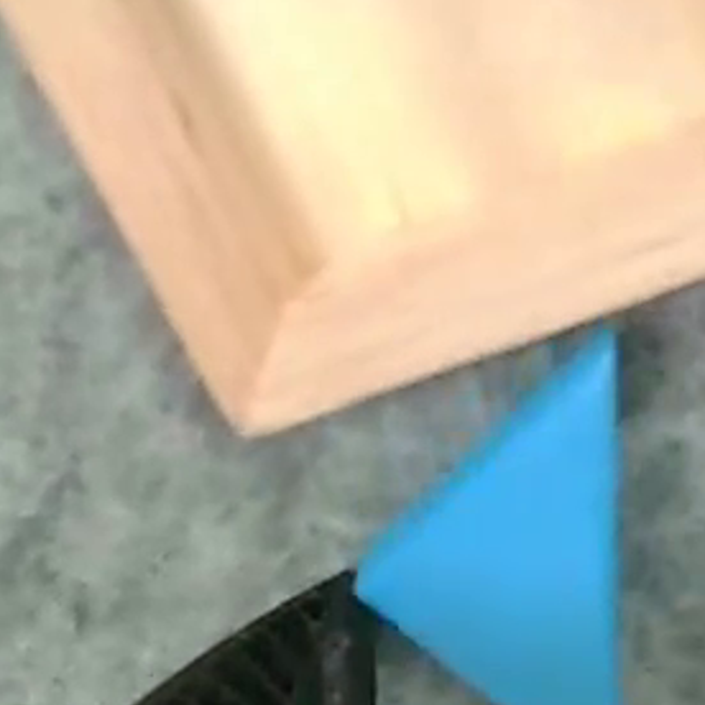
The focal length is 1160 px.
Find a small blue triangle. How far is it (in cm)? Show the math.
Location: (517, 560)
Endpoints: (363, 558), (616, 556)
Span in the image = sqrt((616 - 363)^2 + (558 - 556)^2) = 253 px
True span ≈ 2.6 cm
Distance = focal length * true span / span in the image = 1160 * 2.6 / 253 = 11.9 cm
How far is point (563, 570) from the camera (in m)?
0.115
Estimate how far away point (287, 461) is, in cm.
12.1
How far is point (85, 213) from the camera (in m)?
0.110
